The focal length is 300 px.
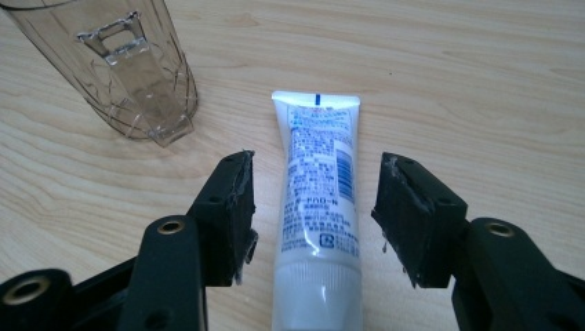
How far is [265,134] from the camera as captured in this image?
0.21 metres

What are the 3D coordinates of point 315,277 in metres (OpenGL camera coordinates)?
(0.009, -0.043, -0.117)

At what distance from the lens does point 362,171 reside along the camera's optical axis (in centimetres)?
18.7

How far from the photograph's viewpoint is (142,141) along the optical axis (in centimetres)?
21.9

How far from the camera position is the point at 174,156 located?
0.21 meters

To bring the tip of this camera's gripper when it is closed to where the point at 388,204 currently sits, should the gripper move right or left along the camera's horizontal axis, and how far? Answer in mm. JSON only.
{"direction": "right", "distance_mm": 23}

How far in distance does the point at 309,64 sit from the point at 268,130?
0.08 meters

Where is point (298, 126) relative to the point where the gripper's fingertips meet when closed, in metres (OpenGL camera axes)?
(-0.005, 0.031, -0.061)

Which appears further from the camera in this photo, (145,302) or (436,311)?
(436,311)

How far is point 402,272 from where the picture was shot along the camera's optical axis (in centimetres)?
15.2

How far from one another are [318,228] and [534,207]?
12.9 cm

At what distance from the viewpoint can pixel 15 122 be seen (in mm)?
246

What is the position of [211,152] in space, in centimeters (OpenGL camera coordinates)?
(-5.5, 1.0, -20.8)

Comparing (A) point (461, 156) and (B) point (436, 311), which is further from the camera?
(A) point (461, 156)

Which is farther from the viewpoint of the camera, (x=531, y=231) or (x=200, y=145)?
(x=200, y=145)

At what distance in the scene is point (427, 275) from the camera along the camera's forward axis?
0.08 meters

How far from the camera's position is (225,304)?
0.495 feet

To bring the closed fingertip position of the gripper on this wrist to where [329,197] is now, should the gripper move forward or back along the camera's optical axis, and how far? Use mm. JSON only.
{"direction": "forward", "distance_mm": 26}

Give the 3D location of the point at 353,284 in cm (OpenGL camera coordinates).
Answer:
(2.5, -4.7, -11.9)

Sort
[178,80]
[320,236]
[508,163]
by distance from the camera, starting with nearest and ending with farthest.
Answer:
[320,236], [508,163], [178,80]

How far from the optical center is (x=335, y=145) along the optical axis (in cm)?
16.3

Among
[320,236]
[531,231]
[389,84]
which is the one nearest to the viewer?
[320,236]

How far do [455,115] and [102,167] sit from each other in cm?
24.9

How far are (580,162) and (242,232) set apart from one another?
208mm

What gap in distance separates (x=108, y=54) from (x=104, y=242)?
0.11 m

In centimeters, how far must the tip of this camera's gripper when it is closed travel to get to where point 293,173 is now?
4.0

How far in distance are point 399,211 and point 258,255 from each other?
9.5 cm
